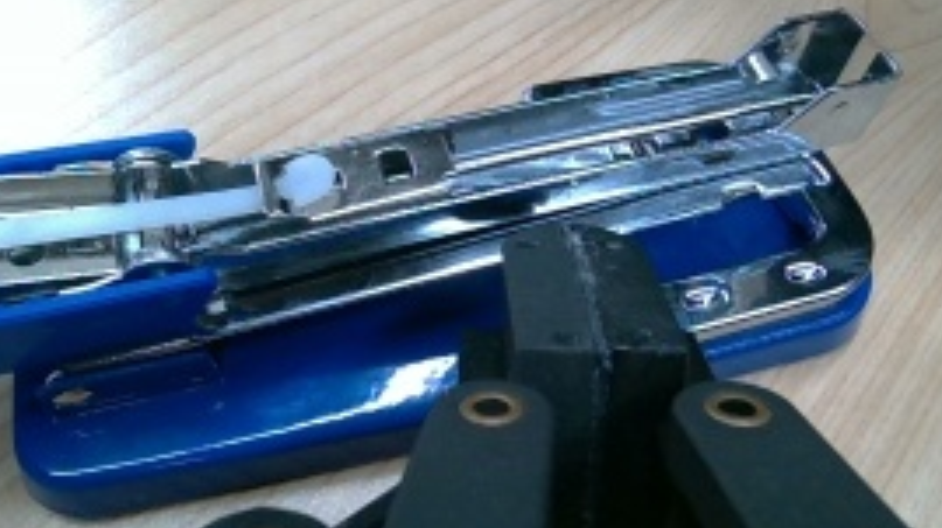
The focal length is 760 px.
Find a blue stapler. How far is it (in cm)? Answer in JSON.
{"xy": [225, 305], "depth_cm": 9.9}
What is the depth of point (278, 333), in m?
0.107
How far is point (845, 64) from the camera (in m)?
0.113
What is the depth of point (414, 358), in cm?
10.8
